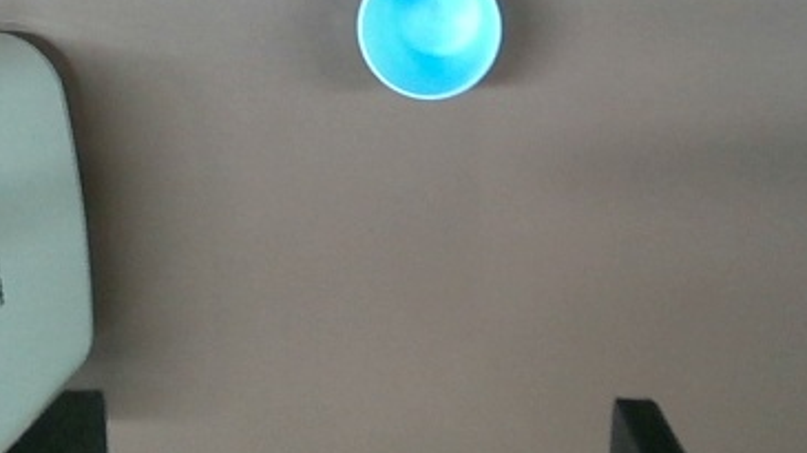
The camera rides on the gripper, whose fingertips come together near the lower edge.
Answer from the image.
> Give me the side offset to the blue cup near (430, 16), measured from the fingertips.
2.0 centimetres right.
> what's the forward distance to the blue cup near (430, 16) from the fingertips along the tool axis
A: 172.7 centimetres
B: 18.0 centimetres
C: 38.3 centimetres
D: 81.3 centimetres
C
